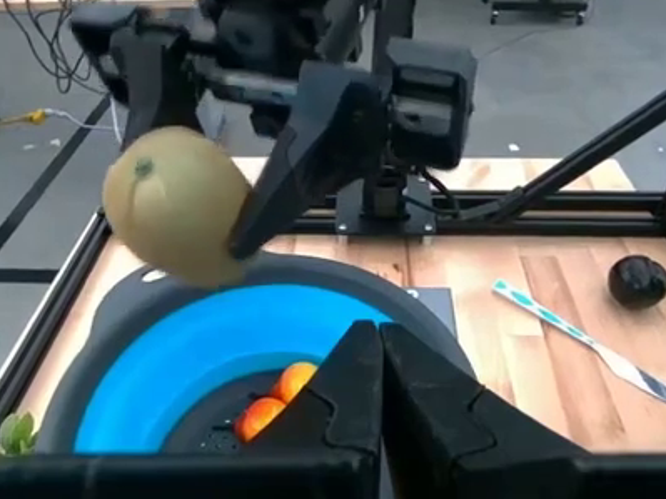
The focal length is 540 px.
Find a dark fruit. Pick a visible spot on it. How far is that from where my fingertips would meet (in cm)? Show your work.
Where the fingertips would meet: at (380, 351), depth ≈ 11.0 cm
Dark fruit: at (638, 279), depth ≈ 56.7 cm
Ahead = object depth - fingertip depth = 56.7 - 11.0 = 45.7 cm
Right of the fingertips ≈ 31.6 cm
Down from the fingertips ≈ 0.5 cm
Total distance = sqrt(ahead^2 + right^2 + down^2) = sqrt(45.7^2 + 31.6^2 + 0.5^2) = 55.6 cm
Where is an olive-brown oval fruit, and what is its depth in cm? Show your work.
Location: (176, 184)
Opposite edges: (168, 273), (182, 127)
Size in the image = sqrt((182 - 168)^2 + (273 - 127)^2) = 147 px
True size ≈ 5.1 cm
Depth = focal length * true size / size in the image = 540 * 5.1 / 147 = 18.7 cm
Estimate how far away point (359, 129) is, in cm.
21.9
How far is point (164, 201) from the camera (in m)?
0.175
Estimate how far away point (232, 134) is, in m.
2.630
